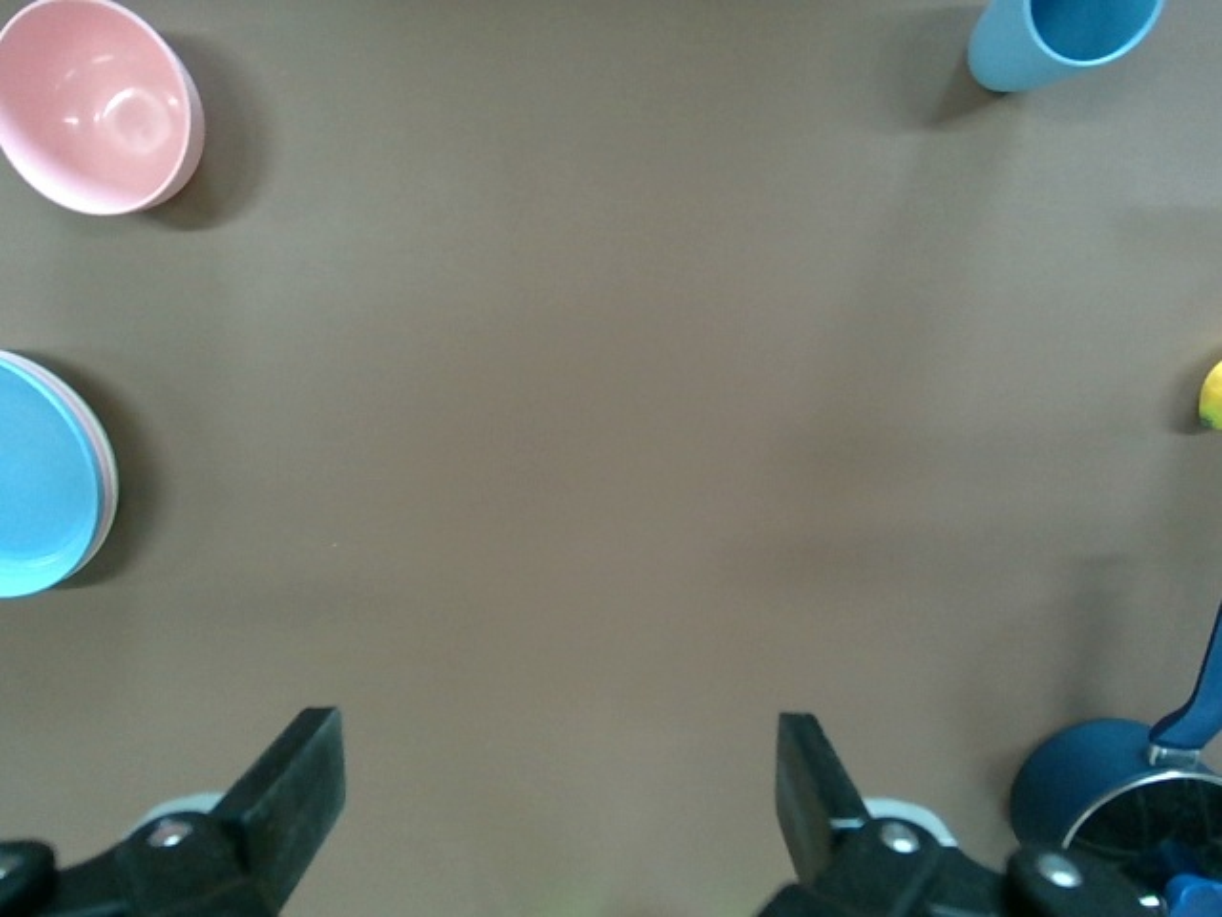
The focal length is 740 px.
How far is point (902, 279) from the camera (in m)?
0.55
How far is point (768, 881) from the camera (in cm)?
66.6
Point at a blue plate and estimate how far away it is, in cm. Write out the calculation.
Location: (58, 459)
Opposite edges: (58, 379), (58, 581)
Size in pixels = 581 − 379 = 202 px
True size ≈ 15.9 cm
Distance = focal length × true size / size in pixels = 740 × 15.9 / 202 = 58.2 cm
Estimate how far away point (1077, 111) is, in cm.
52.5
